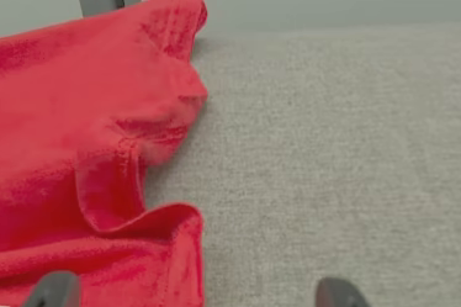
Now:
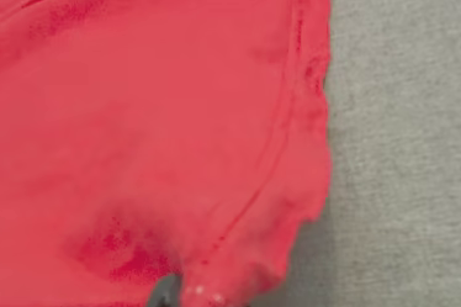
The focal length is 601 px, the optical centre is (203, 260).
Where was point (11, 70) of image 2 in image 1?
out of view
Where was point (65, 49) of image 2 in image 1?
out of view
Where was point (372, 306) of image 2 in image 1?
out of view
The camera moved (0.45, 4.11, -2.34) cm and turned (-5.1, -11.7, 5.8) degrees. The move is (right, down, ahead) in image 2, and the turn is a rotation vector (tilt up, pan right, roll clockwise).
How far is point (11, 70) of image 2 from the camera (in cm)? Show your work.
Match in image 1: out of view, so can't triangulate
Depth by eye ≈ 27.3 cm
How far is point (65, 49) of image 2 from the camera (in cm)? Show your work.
Match in image 1: out of view, so can't triangulate
Depth by eye ≈ 27.0 cm
